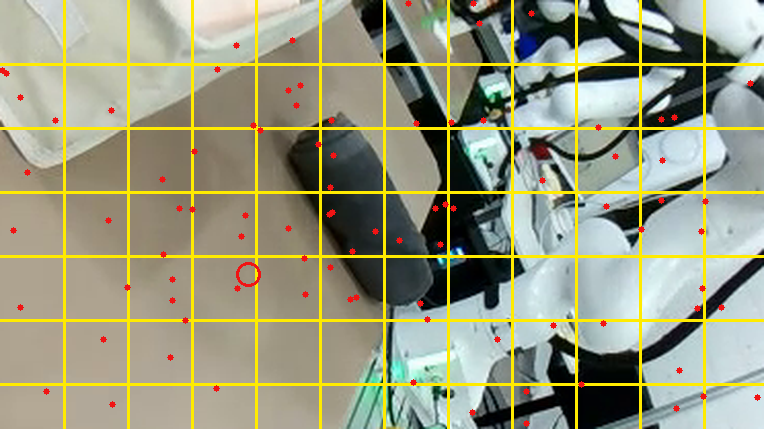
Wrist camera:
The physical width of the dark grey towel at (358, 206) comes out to 80 millimetres.
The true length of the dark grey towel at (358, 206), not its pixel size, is 207 millimetres.
